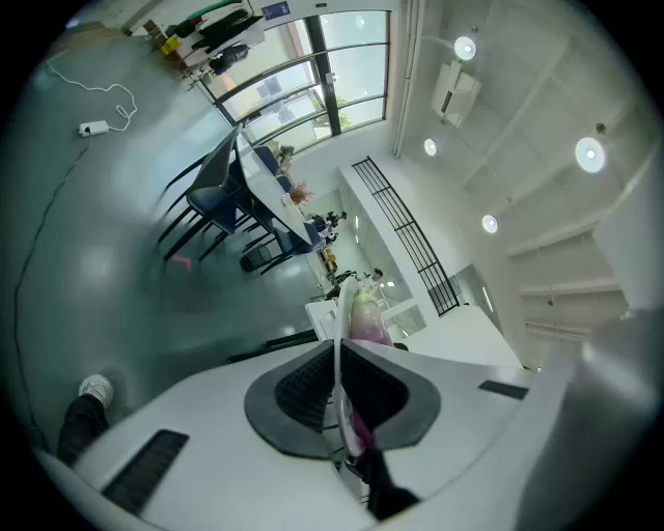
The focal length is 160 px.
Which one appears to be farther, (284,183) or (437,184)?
(437,184)

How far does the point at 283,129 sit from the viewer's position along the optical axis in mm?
3526

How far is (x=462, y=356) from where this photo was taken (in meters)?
2.14

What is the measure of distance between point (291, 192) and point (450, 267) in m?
5.43

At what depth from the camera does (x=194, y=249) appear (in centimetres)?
100.1

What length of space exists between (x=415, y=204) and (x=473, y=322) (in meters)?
4.10

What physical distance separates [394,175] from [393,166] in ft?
1.60

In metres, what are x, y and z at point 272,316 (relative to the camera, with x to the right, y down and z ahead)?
(-0.714, 0.606, 1.702)

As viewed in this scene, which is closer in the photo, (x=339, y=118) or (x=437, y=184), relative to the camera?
(x=339, y=118)

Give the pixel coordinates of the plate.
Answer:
(346, 311)

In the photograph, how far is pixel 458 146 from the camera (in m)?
3.50

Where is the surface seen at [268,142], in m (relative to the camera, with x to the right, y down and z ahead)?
(-1.867, -3.470, 3.609)

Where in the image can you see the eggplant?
[367, 323]

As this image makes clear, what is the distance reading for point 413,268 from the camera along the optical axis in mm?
4584

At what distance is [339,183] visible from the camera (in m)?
6.41

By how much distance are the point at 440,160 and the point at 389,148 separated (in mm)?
2062

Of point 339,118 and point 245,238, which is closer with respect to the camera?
point 245,238

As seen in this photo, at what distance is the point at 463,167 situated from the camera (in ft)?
12.66

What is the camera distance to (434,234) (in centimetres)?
476.4
